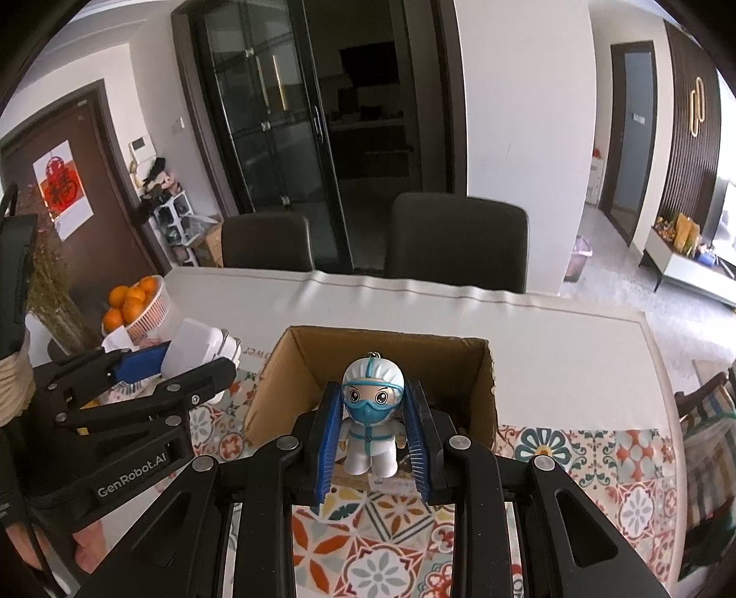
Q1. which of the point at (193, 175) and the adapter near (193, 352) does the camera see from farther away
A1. the point at (193, 175)

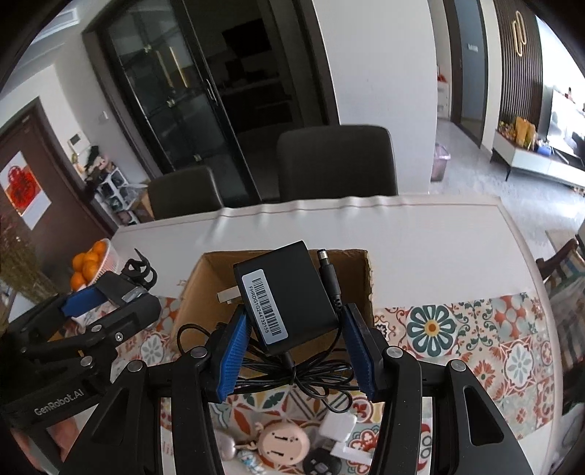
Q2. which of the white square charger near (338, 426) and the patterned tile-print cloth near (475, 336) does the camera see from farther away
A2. the patterned tile-print cloth

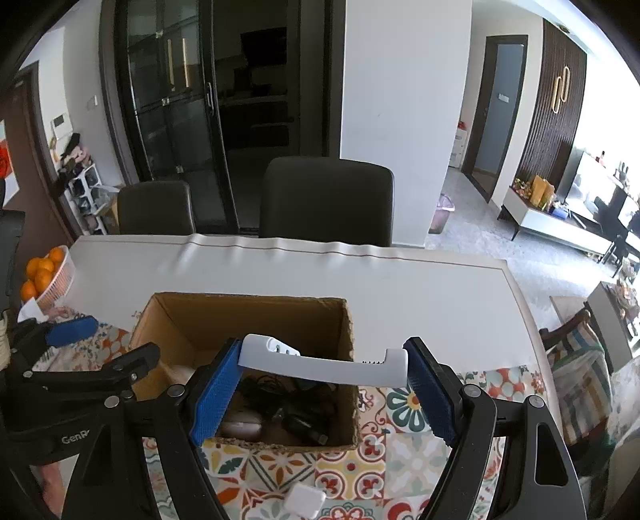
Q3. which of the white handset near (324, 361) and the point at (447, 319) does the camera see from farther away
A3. the point at (447, 319)

